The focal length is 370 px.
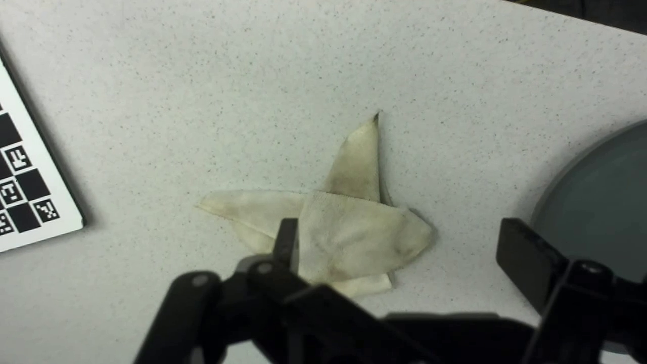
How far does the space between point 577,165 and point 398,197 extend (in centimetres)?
16.6

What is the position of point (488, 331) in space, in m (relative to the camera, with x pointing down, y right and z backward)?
(0.036, 0.040, -0.091)

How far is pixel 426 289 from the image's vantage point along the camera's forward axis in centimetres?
41.6

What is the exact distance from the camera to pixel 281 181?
0.39 meters

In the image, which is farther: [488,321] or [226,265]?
[226,265]

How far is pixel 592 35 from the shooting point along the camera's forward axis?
1.034 ft

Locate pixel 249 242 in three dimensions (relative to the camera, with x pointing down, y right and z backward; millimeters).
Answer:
(65, -82, -402)

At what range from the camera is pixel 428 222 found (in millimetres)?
388

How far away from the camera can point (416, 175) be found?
0.37m

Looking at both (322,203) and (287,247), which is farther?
(322,203)

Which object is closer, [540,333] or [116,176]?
[540,333]

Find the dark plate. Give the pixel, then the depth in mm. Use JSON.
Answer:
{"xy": [597, 202], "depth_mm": 356}

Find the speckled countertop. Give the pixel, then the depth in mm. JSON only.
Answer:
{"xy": [151, 76], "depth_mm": 364}

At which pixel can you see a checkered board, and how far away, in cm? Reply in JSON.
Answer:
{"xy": [31, 187], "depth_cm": 40.2}

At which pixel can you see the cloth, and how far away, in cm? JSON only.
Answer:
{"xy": [354, 233], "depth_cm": 37.7}

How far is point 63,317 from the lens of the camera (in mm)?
481

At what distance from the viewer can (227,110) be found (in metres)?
0.37

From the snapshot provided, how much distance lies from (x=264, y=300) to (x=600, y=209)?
1.238 ft

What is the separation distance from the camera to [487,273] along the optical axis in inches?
15.83

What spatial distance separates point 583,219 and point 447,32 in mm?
225

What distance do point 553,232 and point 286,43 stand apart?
1.033ft
